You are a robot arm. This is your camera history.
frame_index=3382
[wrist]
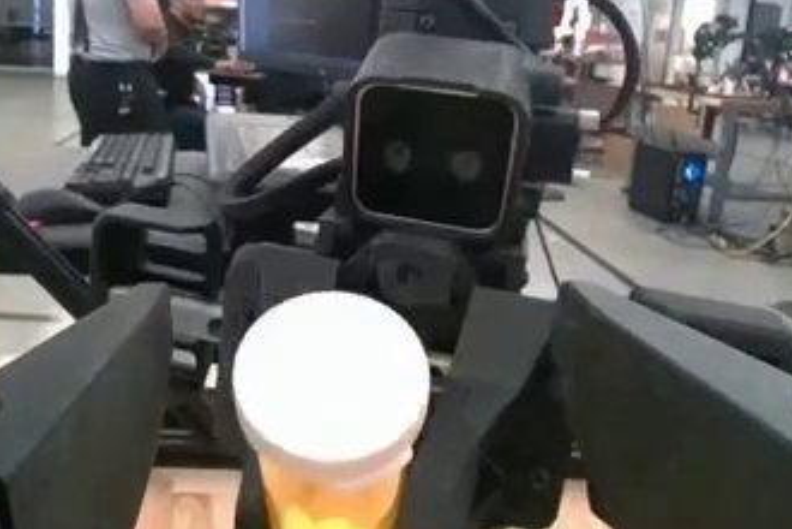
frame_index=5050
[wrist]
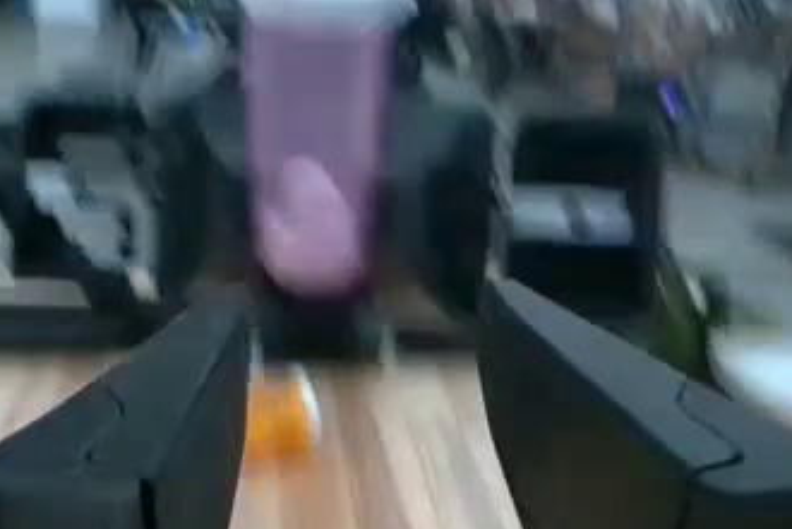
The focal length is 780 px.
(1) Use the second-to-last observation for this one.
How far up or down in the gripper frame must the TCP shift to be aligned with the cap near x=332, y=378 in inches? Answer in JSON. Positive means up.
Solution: {"up_in": -0.2}
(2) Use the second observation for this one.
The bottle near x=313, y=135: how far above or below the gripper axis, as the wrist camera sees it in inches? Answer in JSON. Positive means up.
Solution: {"up_in": 0.7}
